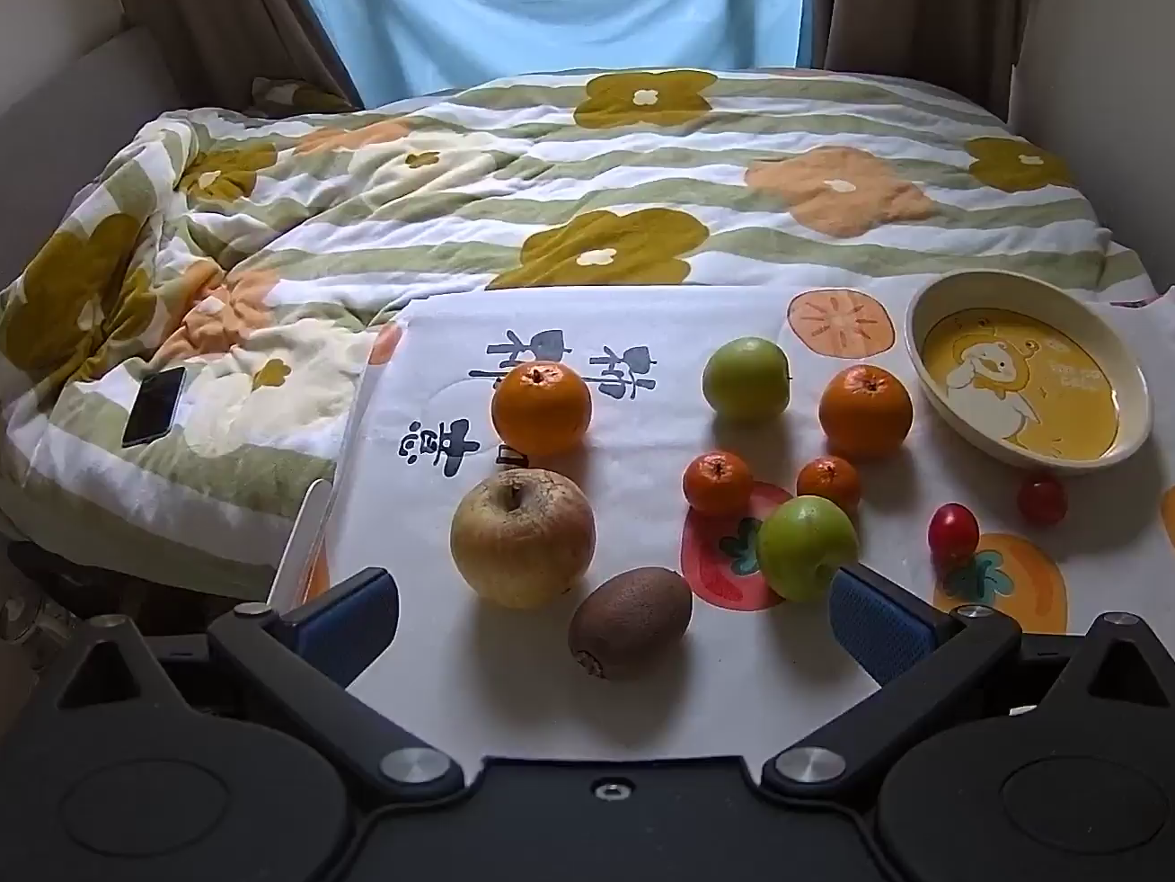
(1) To get the dark phone sliding toward the green apple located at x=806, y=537, which side of it do I hit, right or left, camera view?
Solution: Left
(2) Numbering them 1 and 2 from the right in this photo, which gets number 1, the dark phone or the kiwi?
Solution: The kiwi
(3) In a depth map where nearer surfaces are rendered brighter, which of the dark phone or the green apple would appear brighter?
Solution: The green apple
(4) Moving the green apple which way, left or right, would make it more off-centre in the picture?
Solution: Right
(5) Would the dark phone need a longer hook than the green apple to pull it in to the camera?
Solution: Yes
